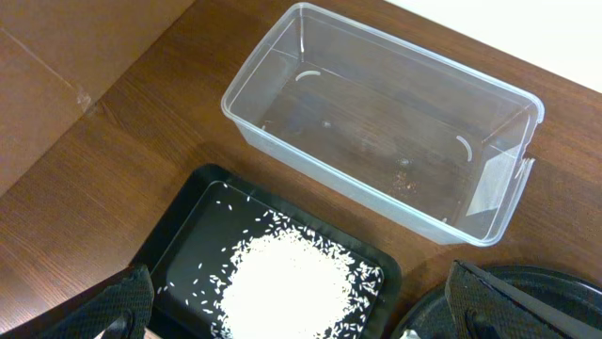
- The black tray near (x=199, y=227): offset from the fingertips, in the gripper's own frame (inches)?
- Left: 5.1 in, down: 6.4 in and forward: 9.6 in.
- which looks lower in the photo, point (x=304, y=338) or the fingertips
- Point (x=304, y=338).
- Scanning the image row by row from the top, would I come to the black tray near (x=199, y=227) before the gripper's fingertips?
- Yep.
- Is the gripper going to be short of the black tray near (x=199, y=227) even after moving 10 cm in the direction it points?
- Yep.
